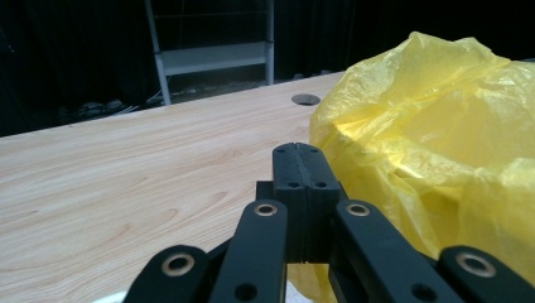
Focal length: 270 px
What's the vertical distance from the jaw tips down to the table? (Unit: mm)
I'd estimate 123 mm.
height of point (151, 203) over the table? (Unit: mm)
It's 0 mm up.
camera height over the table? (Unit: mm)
It's 194 mm up.
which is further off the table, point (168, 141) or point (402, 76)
It's point (402, 76).
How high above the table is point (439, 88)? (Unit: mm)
Its height is 133 mm.
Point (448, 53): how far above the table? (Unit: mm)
Its height is 148 mm.
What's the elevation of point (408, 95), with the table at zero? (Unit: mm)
Its height is 130 mm.
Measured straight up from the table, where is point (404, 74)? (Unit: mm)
It's 139 mm up.
